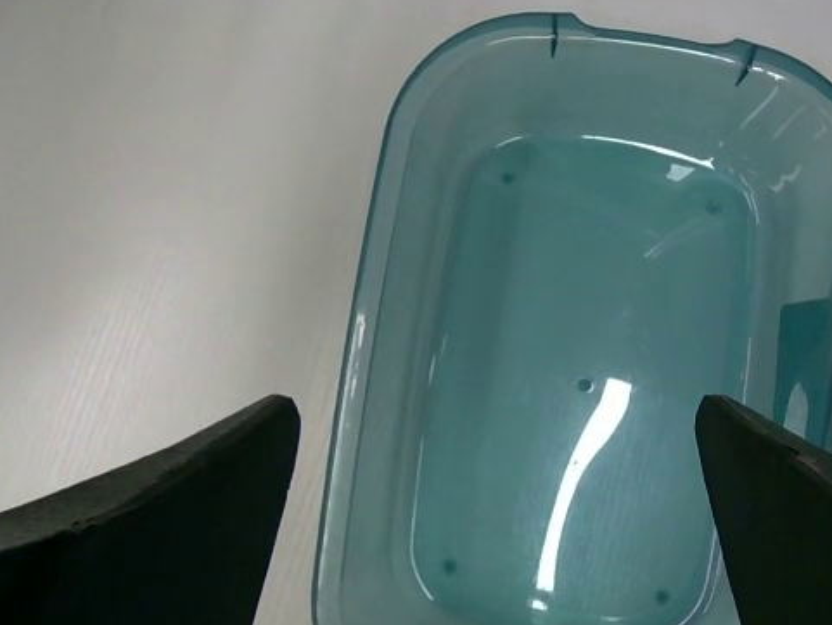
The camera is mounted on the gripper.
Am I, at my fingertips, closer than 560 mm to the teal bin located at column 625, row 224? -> yes
